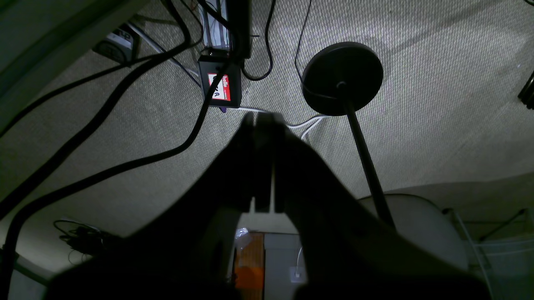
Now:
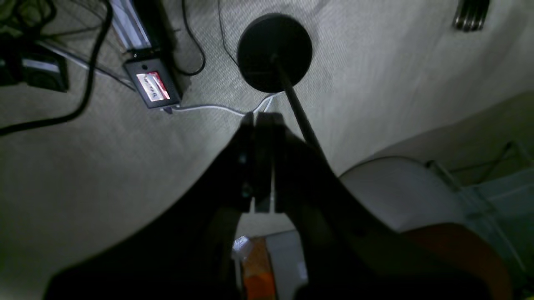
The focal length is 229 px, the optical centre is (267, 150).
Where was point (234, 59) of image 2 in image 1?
[300, 74]
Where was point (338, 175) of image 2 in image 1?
[356, 198]
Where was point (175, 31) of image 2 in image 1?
[253, 36]
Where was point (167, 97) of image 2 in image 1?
[228, 99]
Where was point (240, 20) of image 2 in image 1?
[320, 41]
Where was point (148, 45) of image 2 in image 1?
[226, 48]
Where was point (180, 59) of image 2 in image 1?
[248, 63]
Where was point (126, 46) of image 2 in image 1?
[205, 44]
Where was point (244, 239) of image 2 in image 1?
[245, 230]
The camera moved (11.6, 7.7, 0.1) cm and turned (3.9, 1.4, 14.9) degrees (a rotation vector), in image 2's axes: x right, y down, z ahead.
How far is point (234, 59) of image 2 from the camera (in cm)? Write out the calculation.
Same point in image 1: (300, 74)
Lens distortion: small
With the camera's turn undone = (300, 74) rotated by (-3.9, -1.4, -14.9) degrees = (276, 86)
Shift in x = 276 - 234 = 42 px
Pixels from centre = 276 - 267 = 9 px
Depth = (focal length · move right - pixels from centre · move ahead) / shift = (229 · 11.6 - 9 · 0.1) / 42 = (2656.4 - 0.9) / 42 = 2655.5 / 42 = 63.2 cm
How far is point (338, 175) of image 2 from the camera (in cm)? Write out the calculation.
Same point in image 1: (356, 198)
Lens distortion: small
With the camera's turn undone = (356, 198) rotated by (-3.9, -1.4, -14.9) degrees = (362, 190)
Shift in x = 362 - 338 = 24 px
Pixels from centre = 362 - 267 = 95 px
Depth = (focal length · move right - pixels from centre · move ahead) / shift = (229 · 11.6 - 95 · 0.1) / 24 = (2656.4 - 9.5) / 24 = 2646.9 / 24 = 110.3 cm
